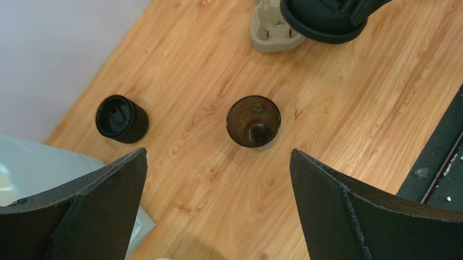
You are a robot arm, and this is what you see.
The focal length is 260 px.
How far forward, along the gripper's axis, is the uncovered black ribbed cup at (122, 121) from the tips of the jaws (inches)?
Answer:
10.2
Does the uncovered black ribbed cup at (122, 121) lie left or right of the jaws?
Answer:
left
